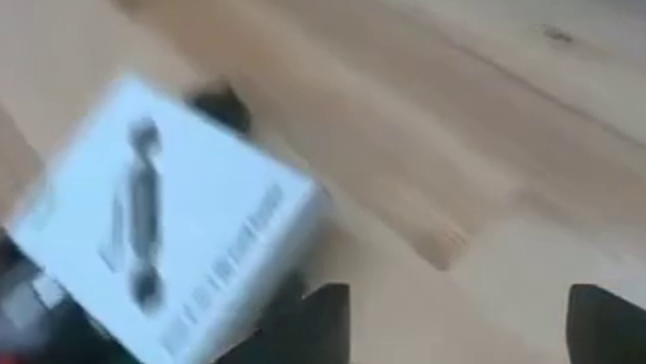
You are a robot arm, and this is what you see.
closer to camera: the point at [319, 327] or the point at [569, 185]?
point at [319, 327]
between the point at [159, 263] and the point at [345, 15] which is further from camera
point at [345, 15]
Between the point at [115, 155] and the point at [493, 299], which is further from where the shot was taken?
point at [115, 155]
